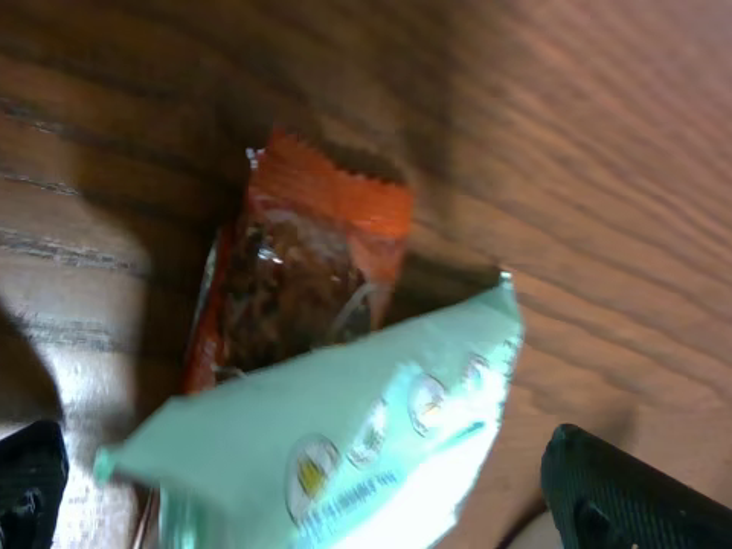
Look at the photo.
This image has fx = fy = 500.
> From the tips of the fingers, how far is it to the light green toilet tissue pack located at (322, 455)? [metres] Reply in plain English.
The distance from the fingertips to the light green toilet tissue pack located at (322, 455) is 0.017 m.
